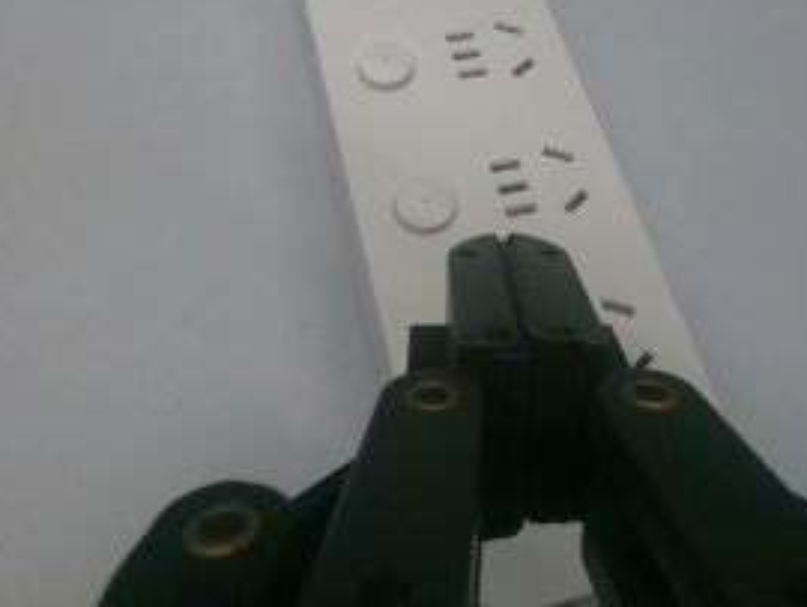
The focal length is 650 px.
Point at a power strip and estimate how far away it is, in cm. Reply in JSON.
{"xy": [470, 139], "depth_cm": 15.9}
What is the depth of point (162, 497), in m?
0.151
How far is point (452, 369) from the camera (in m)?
0.080
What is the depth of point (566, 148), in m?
0.159
